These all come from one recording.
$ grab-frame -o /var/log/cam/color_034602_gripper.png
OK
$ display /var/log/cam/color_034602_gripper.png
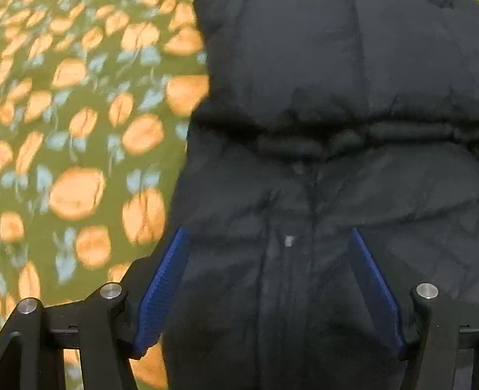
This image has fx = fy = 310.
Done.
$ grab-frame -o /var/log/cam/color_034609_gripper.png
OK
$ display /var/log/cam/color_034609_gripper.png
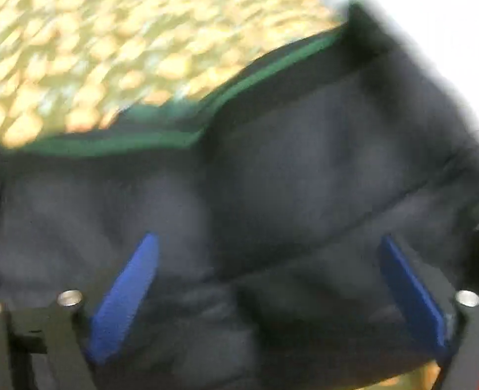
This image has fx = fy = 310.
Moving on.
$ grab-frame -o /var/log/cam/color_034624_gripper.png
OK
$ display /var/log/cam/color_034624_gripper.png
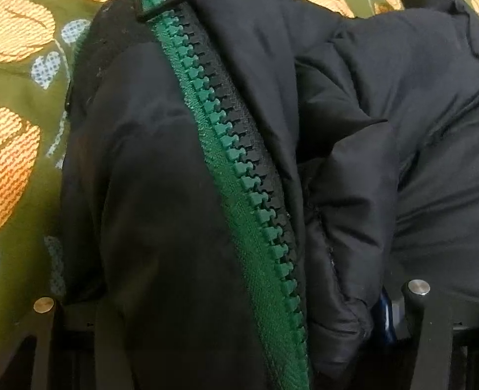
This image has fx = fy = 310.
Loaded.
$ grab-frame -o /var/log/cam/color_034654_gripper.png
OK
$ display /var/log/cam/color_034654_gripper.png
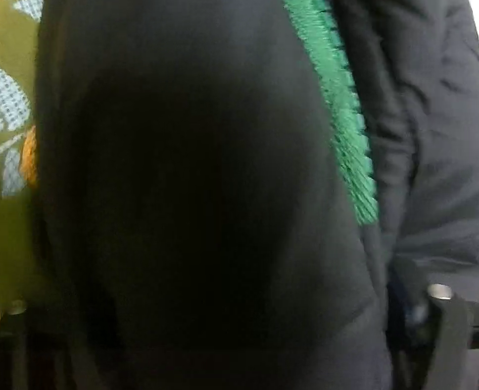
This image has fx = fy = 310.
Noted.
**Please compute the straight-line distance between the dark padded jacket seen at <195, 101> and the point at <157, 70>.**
0.013 m

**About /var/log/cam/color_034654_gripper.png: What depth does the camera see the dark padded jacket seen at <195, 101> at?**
0.066 m

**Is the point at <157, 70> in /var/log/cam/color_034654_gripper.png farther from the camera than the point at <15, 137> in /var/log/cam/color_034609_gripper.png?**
No

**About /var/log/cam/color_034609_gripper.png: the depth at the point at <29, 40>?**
0.349 m

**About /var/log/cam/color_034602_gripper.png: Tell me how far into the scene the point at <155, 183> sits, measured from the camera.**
0.224 m

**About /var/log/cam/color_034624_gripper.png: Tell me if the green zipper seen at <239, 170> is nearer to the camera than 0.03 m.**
No

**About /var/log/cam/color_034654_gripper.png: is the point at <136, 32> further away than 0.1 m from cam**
No

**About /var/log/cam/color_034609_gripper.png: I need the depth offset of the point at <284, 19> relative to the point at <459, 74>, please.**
-0.307 m

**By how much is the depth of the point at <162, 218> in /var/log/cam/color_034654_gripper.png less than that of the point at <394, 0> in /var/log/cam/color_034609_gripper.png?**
1.118 m

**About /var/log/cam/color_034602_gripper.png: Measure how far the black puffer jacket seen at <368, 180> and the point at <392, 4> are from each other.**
0.182 m

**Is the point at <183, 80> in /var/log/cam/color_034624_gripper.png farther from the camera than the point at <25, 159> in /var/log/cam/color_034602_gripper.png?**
No

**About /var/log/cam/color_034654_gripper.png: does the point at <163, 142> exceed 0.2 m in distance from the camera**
No

